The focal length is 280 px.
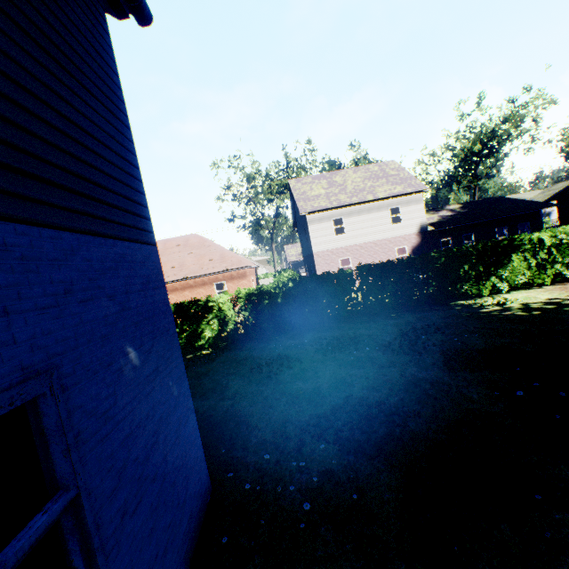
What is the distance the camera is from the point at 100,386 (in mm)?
2199

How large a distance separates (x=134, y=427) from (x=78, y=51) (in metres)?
3.67

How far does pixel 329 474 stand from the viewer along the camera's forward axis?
392cm

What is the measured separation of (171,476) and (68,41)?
4.41 m

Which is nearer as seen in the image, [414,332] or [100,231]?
[100,231]

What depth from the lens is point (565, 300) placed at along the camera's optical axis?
31.2ft

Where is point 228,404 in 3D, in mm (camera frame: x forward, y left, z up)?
(6664, 1302, -2801)

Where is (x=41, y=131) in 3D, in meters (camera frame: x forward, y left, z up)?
(2.11, 1.80, 1.14)

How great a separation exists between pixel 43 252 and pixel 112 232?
933 millimetres

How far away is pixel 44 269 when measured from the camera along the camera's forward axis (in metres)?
1.89

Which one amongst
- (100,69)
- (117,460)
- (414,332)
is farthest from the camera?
(414,332)

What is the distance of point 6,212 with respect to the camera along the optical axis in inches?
66.8

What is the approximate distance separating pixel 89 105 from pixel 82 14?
1.13 m

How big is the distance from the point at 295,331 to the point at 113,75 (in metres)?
10.4

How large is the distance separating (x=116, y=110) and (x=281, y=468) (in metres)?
5.24

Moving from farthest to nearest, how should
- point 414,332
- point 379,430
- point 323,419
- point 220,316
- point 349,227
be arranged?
point 349,227, point 220,316, point 414,332, point 323,419, point 379,430

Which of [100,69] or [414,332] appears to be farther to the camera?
[414,332]

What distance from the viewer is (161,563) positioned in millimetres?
2537

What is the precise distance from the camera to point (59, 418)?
177 centimetres

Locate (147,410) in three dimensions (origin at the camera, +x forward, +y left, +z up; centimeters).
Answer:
(279, 135, -123)

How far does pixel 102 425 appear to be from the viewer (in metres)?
2.14

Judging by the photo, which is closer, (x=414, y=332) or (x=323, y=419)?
(x=323, y=419)

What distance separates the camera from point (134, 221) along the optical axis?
330 centimetres
